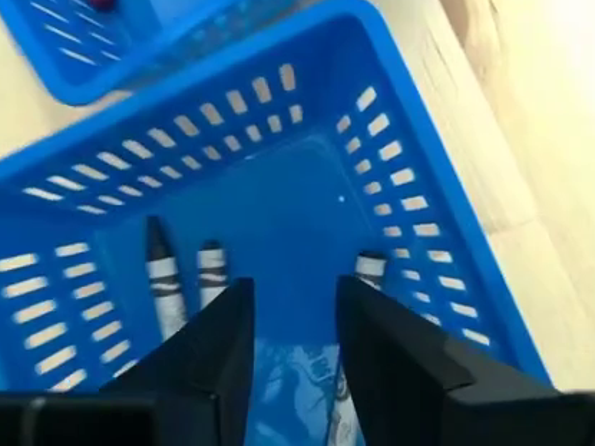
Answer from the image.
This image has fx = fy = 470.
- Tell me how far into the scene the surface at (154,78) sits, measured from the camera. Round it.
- about 11 cm
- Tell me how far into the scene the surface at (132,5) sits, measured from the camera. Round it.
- about 15 cm
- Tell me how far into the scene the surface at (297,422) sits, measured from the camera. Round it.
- about 15 cm
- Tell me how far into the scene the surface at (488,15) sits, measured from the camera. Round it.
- about 15 cm
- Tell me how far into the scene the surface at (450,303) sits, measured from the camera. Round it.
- about 12 cm
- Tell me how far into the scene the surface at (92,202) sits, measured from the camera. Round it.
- about 14 cm
